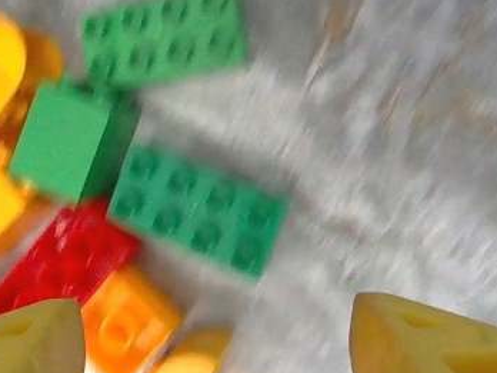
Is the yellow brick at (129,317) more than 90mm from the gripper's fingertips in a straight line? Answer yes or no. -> yes
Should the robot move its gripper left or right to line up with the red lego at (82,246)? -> left
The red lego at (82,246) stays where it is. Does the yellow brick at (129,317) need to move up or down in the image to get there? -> up
